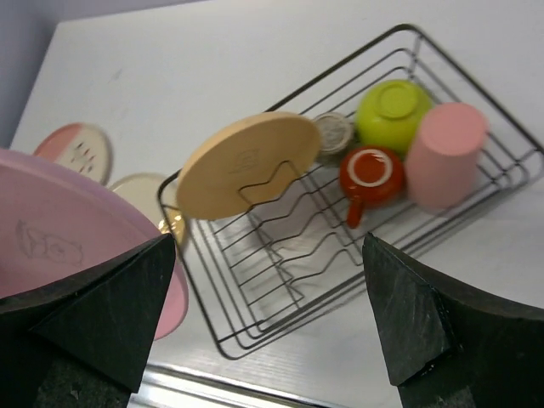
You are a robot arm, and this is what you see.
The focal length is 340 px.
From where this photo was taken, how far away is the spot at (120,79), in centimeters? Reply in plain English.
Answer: Looking through the camera, the spot at (120,79) is about 71.7 cm away.
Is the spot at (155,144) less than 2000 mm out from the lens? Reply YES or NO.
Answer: YES
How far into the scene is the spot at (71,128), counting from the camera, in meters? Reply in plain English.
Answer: The estimated depth of the spot at (71,128) from the camera is 0.699 m.
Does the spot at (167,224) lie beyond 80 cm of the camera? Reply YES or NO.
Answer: NO
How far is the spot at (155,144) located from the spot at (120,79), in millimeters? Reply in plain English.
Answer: Between the spot at (155,144) and the spot at (120,79), the distance is 209 mm.
